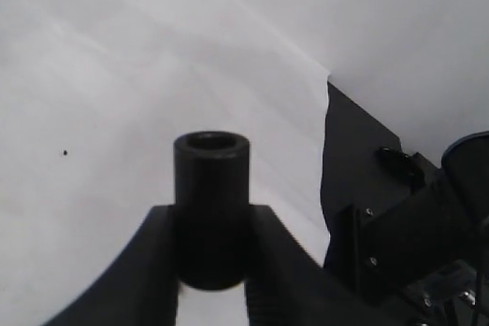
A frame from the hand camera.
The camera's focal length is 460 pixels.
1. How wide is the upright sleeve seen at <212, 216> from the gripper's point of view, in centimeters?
1.8 cm.
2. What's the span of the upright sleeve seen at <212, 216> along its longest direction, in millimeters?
38 mm.
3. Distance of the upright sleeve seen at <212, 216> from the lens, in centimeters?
10.5 cm.
